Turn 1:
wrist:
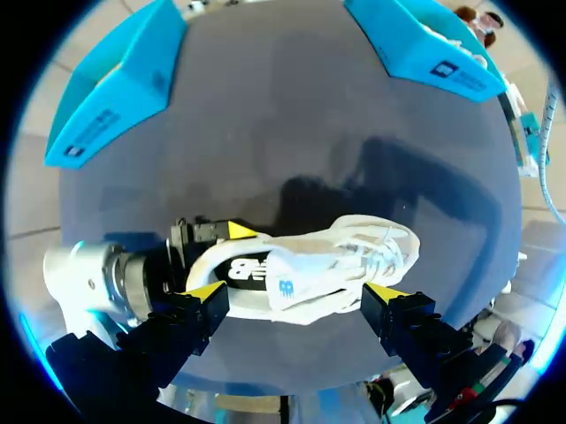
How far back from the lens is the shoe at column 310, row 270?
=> Estimated at 0.163 m.
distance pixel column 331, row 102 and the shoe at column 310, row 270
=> approx 0.242 m
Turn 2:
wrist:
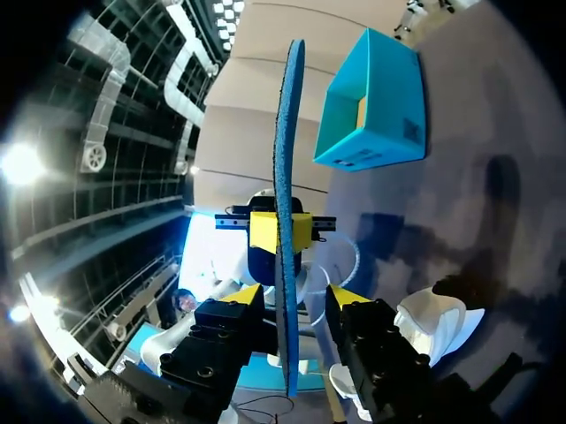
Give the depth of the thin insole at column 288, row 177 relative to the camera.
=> 0.083 m from the camera.
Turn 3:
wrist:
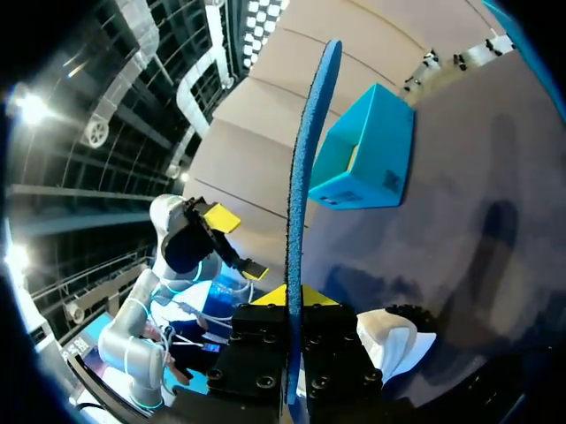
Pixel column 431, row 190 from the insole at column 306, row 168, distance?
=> Best guess: 0.327 m.
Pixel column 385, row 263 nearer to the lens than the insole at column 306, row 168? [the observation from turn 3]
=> Nope.
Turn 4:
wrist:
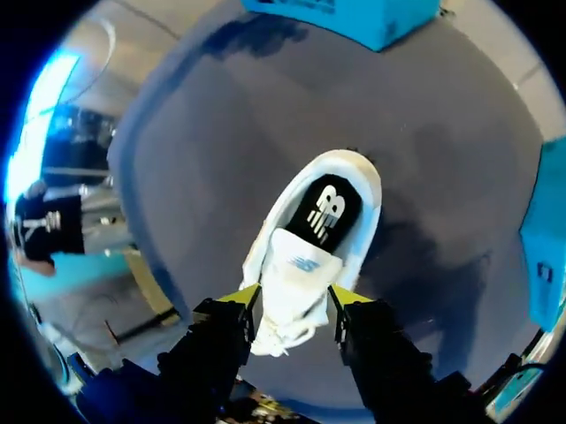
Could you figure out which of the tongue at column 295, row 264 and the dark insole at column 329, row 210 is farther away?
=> The more distant is the dark insole.
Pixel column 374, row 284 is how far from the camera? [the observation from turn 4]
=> Somewhere near 0.225 m.
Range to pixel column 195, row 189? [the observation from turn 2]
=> The depth is 1.790 m.
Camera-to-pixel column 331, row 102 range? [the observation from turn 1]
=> 0.242 m.
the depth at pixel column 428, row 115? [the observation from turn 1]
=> I'd estimate 0.250 m.
